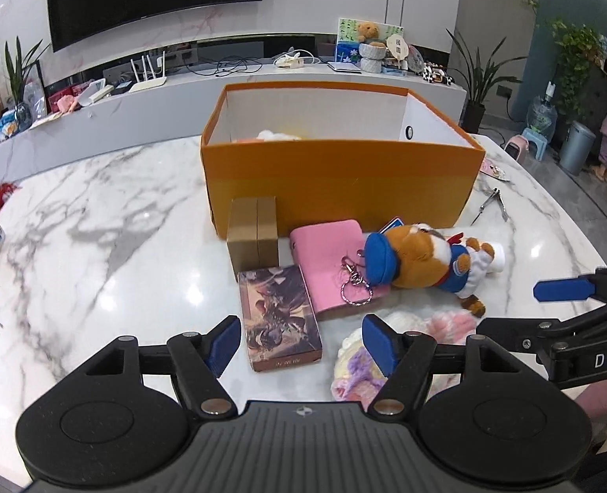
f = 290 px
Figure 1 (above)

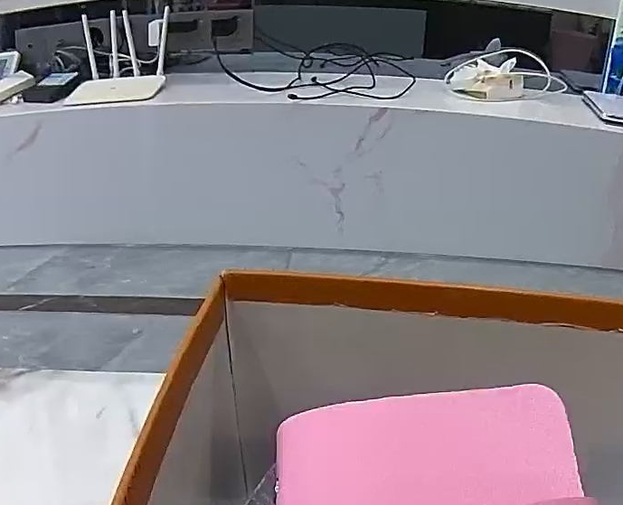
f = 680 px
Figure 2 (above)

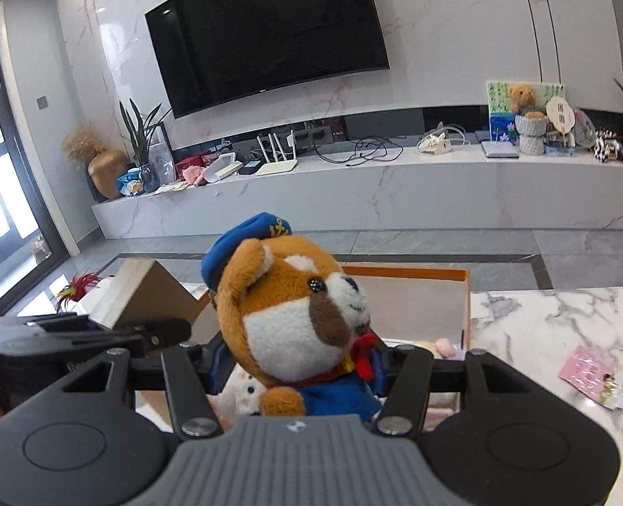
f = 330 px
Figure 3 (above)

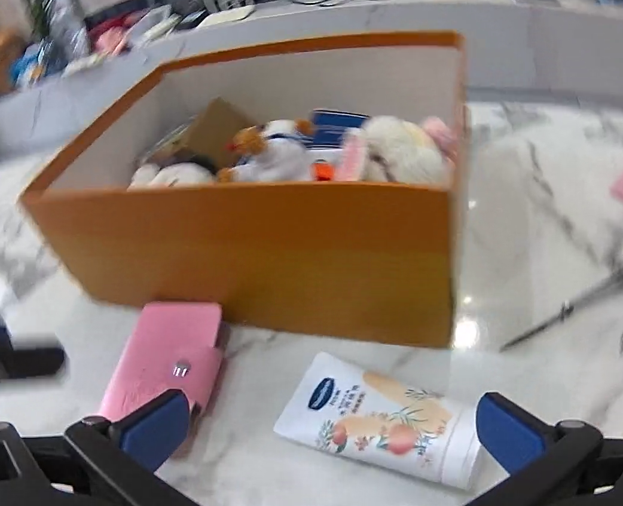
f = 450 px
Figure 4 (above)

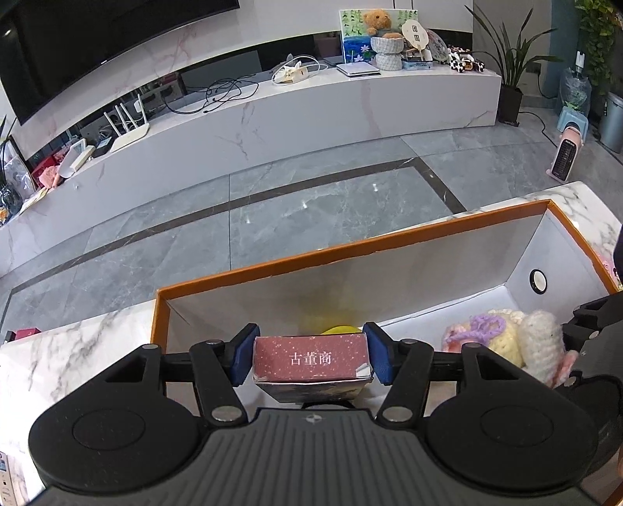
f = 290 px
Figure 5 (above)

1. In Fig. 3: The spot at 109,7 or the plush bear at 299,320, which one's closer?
the plush bear at 299,320
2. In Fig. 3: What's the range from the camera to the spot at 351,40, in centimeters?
117.0 cm
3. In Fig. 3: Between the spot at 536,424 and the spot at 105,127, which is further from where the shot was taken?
the spot at 105,127
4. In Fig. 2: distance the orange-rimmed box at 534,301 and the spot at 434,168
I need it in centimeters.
104.6 cm
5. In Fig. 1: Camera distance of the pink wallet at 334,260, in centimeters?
27.5 cm
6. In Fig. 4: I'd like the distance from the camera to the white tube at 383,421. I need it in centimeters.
22.2 cm
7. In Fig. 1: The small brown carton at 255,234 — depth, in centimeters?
24.2 cm
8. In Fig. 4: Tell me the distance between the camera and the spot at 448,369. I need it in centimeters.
26.1 cm
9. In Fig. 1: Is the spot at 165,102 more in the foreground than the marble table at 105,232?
nope
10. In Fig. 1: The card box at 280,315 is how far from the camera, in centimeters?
22.9 cm
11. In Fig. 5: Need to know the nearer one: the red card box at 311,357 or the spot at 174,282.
the red card box at 311,357
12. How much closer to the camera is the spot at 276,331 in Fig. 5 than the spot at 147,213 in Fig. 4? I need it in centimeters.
3.4 cm
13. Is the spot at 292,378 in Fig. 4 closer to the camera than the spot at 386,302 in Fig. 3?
yep
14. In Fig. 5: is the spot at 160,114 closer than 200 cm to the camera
yep
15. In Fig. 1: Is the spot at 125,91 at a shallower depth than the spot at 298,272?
nope
